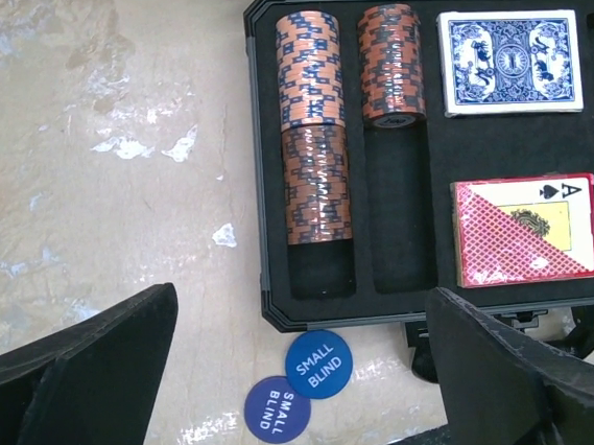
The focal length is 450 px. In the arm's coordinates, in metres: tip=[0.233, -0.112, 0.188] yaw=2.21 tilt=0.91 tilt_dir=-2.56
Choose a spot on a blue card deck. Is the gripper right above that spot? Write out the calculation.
Blue card deck: at (509, 50)
Going straight down, the gripper lands at: (293, 276)
Error right in the picture ~ 0.133 m
Error up in the picture ~ 0.143 m
Picture right, in the arm's axes = (cos(yaw), sin(yaw)) = (cos(2.21), sin(2.21)) = (-0.597, 0.803)
Picture up, in the arm's axes = (-sin(yaw), cos(yaw)) = (-0.803, -0.597)
Move = error right * picture right + error up * picture up = 0.133 * (-0.597, 0.803) + 0.143 * (-0.803, -0.597) = (-0.194, 0.021) m
New position = tip + move = (0.233, -0.112) + (-0.194, 0.021) = (0.039, -0.091) m
Length of the move = sqrt((-0.194)**2 + 0.021**2) = 0.195 m
Lined up (within 0.02 m)? 0.195 >= 0.02, so no
